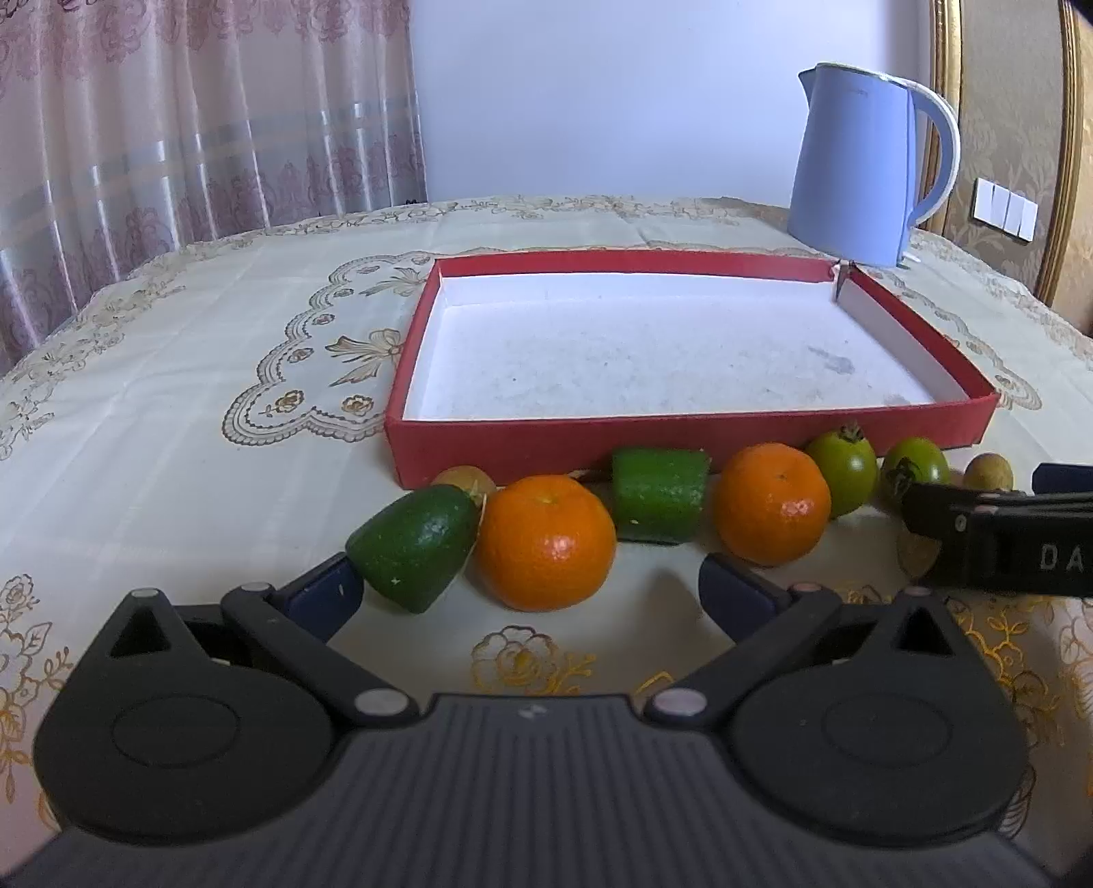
Any idea how wide the green block seen at (659, 492) is? roughly 3.3 cm
How far apart are the green block seen at (659, 492) and the blue kettle seen at (864, 158) in real space, point to point? roughly 50.5 cm
How distant is the embroidered cream cloth seen at (171, 382) from the red tray seen at (683, 438)? roughly 31.7 cm
